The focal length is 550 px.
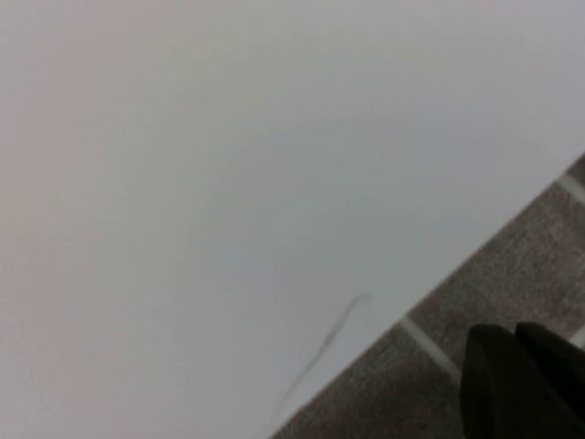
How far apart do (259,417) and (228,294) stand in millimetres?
31

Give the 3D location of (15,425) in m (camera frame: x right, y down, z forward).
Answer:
(-0.077, 0.056, 0.156)

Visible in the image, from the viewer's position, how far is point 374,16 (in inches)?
5.53

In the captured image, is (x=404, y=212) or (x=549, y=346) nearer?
(x=549, y=346)

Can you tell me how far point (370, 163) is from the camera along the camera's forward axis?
13.6 centimetres

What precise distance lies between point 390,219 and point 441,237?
0.013m

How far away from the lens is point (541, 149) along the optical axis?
0.124 metres

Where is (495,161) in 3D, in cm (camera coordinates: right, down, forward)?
(4.7, -1.5, 12.7)

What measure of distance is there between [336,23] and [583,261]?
3.25 inches

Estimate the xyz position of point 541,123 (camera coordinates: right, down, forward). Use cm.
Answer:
(5.7, -2.3, 12.5)

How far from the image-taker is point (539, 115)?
12.6 cm

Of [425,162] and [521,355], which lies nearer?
[521,355]

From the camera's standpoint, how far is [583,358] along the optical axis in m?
0.094

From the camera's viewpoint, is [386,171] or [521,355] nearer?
[521,355]

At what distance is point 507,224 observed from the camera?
12.4 centimetres

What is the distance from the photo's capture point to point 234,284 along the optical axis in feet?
0.468

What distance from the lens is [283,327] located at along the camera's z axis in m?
0.136

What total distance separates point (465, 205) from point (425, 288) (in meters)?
0.021

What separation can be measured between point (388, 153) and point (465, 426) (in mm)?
63

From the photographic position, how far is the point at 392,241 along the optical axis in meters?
0.131
